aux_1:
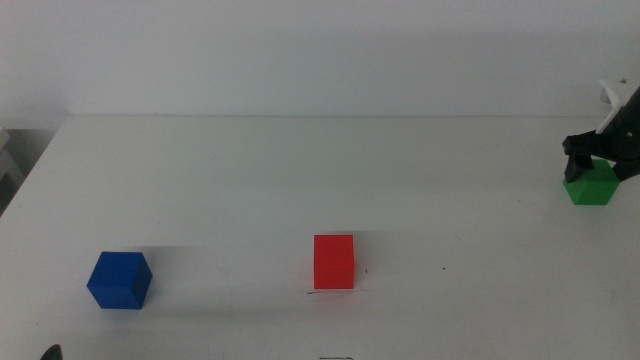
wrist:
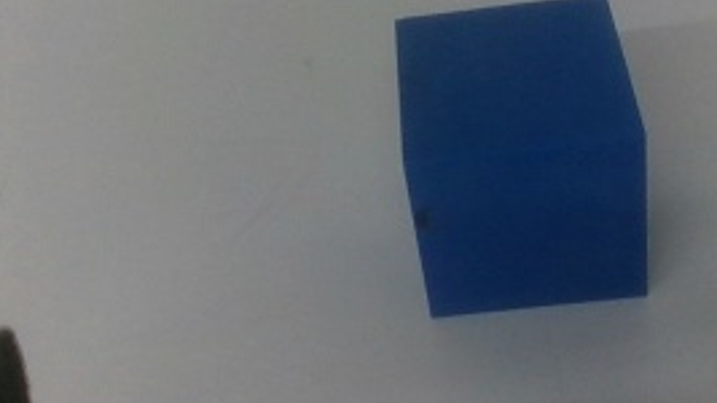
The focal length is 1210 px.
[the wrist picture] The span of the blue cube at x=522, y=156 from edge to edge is 0.045 m.
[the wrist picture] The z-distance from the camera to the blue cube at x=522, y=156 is 0.232 m.
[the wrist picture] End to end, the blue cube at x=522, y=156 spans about 0.066 m.
